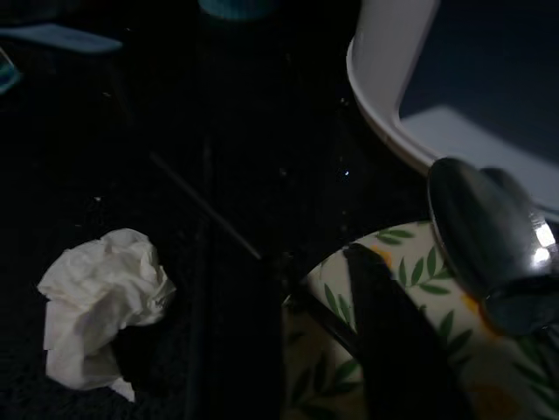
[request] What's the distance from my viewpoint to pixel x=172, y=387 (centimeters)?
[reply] 14 centimeters
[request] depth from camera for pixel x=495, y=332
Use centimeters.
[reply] 14 centimeters
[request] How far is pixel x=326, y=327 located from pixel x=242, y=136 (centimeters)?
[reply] 13 centimeters
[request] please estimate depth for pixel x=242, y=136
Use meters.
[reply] 0.22 meters
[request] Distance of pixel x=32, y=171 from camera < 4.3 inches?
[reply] no
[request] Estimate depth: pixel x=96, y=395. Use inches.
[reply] 5 inches
